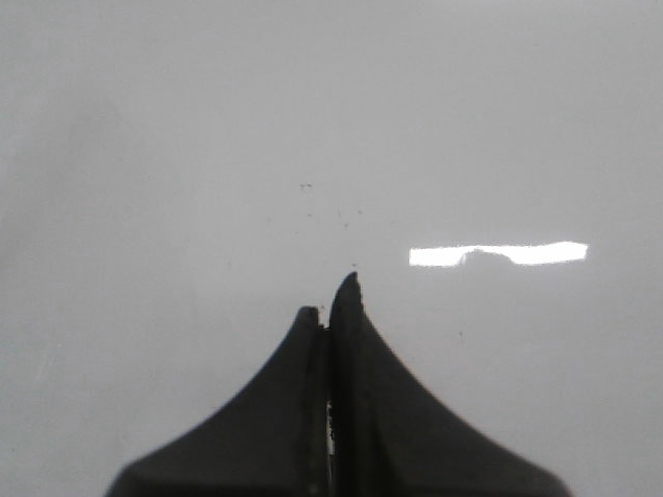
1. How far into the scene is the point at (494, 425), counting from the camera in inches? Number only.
14.5
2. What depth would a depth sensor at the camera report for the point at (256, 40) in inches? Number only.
15.5
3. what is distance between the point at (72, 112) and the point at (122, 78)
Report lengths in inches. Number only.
1.8
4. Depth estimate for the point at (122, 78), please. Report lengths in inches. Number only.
15.6
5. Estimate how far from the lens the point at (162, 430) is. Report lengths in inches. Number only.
15.0
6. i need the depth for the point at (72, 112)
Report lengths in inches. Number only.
15.6
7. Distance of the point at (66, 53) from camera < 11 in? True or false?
False.
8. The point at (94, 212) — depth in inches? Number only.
15.4
